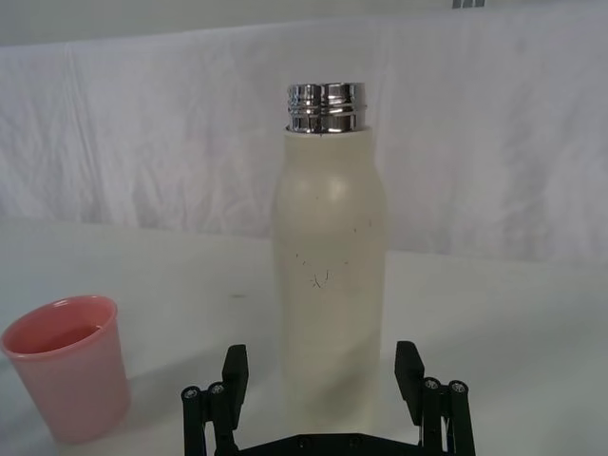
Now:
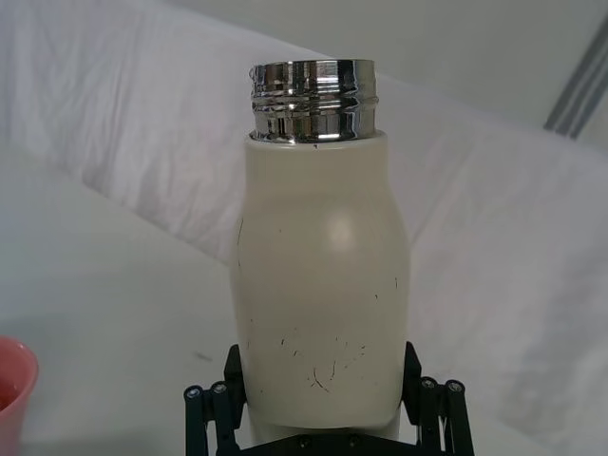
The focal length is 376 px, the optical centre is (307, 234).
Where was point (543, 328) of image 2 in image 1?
[508, 175]
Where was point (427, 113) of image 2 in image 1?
[342, 38]
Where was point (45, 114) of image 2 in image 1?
[28, 181]
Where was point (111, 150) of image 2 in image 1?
[97, 187]
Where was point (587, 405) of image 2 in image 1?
[567, 224]
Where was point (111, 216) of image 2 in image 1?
[120, 236]
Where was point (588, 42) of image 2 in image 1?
out of view
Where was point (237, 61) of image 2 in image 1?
[171, 62]
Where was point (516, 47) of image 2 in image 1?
out of view
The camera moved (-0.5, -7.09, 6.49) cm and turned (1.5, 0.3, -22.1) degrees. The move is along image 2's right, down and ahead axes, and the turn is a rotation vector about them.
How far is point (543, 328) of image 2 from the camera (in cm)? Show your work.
Match in image 1: (508, 175)
Lens distortion: small
Without the rotation = (508, 175) rotated by (-1.5, -0.3, 22.1) degrees = (511, 264)
Disparity in y = 264 - 328 = -64 px
Pixels from centre = 264 - 234 = 30 px
Depth = (focal length * move down - pixels from centre * move ahead) / disparity = (376 * (-7.09) - 30 * 6.49) / (-64) = (-2665.84 - 194.7) / (-64) = -2860.54 / (-64) = 44.7 cm
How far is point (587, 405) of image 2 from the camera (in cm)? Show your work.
Match in image 1: (567, 224)
Lens distortion: small
Without the rotation = (567, 224) rotated by (-1.5, -0.3, 22.1) degrees = (548, 332)
Disparity in y = 332 - 405 = -73 px
Pixels from centre = 332 - 234 = 98 px
Depth = (focal length * move down - pixels from centre * move ahead) / disparity = (376 * (-7.09) - 98 * 6.49) / (-73) = (-2665.84 - 636.02) / (-73) = -3301.86 / (-73) = 45.2 cm
